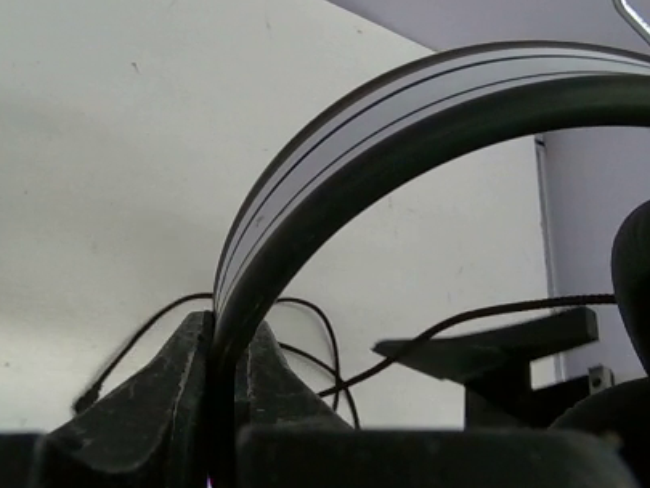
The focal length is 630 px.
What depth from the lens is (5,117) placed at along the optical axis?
0.490m

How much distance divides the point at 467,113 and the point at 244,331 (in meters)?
0.053

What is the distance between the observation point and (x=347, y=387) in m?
0.630

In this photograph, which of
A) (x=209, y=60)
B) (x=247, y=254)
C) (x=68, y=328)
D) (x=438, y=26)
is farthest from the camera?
(x=438, y=26)

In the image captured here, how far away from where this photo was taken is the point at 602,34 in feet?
2.740

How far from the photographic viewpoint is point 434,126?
10.5cm

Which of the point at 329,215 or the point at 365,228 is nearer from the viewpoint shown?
the point at 329,215

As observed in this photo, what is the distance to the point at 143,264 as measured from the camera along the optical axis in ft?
1.751

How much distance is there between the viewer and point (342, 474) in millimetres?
32

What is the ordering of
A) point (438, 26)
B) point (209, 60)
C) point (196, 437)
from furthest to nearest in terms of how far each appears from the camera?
point (438, 26) → point (209, 60) → point (196, 437)

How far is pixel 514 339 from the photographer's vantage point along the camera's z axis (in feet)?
1.249

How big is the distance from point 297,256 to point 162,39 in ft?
1.804

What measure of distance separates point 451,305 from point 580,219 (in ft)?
0.985

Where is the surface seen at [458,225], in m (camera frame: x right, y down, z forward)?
(0.160, -0.022, 0.792)

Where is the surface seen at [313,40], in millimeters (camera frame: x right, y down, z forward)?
(-14, -229, 719)

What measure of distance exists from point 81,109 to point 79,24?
83 millimetres

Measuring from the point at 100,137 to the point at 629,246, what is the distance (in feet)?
1.541

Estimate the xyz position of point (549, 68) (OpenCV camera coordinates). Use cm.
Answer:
(3.8, -3.0, 11.3)

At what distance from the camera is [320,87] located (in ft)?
2.320

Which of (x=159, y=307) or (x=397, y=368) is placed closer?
(x=159, y=307)

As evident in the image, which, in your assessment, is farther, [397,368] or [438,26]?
[438,26]

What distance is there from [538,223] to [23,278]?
2.211ft

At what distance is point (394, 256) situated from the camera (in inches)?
28.15
